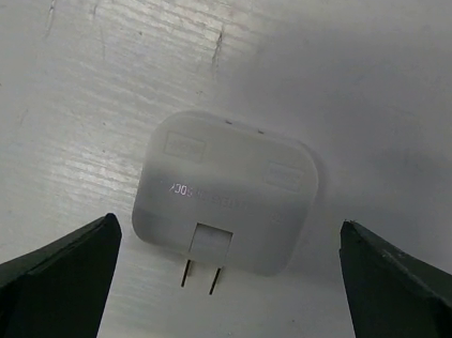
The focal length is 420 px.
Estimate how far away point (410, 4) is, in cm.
15.3
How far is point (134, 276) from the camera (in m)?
0.185
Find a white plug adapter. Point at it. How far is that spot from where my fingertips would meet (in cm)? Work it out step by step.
Where the fingertips would meet: pixel (228, 229), depth ≈ 14.9 cm
White plug adapter: pixel (226, 191), depth ≈ 15.8 cm
Ahead = object depth - fingertip depth = 15.8 - 14.9 = 0.9 cm
Right of the fingertips ≈ -0.1 cm
Down from the fingertips ≈ -1.3 cm
Distance = sqrt(ahead^2 + right^2 + down^2) = sqrt(0.9^2 + (-0.1)^2 + (-1.3)^2) = 1.6 cm
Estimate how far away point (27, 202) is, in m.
0.178
